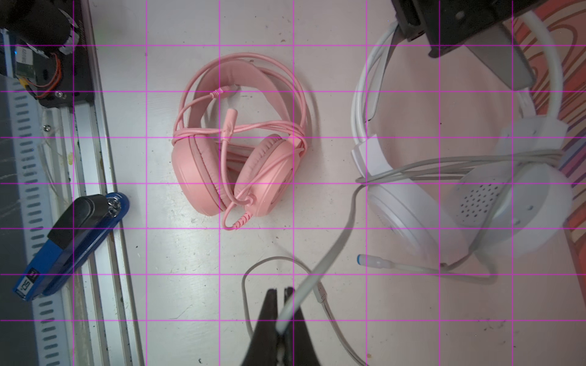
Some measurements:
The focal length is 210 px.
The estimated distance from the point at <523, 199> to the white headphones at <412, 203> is 86 mm.
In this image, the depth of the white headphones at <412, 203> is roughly 168 mm.
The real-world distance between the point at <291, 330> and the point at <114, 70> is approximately 424 mm.
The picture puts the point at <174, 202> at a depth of 313 mm.
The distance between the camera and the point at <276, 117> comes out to 333 mm.
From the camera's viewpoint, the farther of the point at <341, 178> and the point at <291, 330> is the point at <341, 178>.
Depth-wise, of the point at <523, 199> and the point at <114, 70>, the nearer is the point at <523, 199>.
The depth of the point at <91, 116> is 317 mm.
